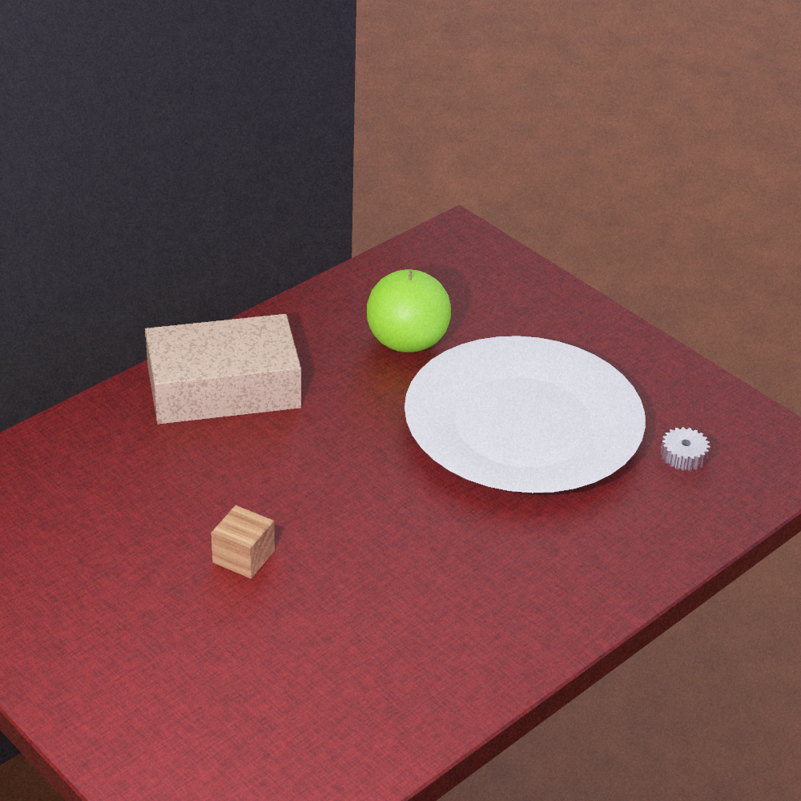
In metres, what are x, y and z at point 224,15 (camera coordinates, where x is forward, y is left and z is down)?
(1.733, 0.173, -0.378)

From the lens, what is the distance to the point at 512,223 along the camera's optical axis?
299.1cm

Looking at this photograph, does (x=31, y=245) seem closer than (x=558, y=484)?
No

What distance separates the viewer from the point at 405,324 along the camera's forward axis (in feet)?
5.270

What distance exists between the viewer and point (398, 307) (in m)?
1.606

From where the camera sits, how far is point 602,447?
5.069ft

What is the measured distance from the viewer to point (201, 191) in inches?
72.23

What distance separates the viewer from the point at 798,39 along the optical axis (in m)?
3.521

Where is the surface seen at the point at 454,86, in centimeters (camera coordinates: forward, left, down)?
(333.5, -10.2, -59.3)

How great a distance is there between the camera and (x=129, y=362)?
6.203 feet

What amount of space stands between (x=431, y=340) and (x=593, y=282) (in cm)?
128.5

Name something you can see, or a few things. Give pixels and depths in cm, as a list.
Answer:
- block [243,541]: 140.4 cm
- gear [685,448]: 154.0 cm

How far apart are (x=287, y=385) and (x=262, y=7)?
16.88 inches

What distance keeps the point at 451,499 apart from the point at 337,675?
219mm

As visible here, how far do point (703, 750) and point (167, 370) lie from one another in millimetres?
940

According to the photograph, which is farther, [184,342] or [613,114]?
[613,114]

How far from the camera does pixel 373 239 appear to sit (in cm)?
294.2

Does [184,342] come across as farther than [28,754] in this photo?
Yes
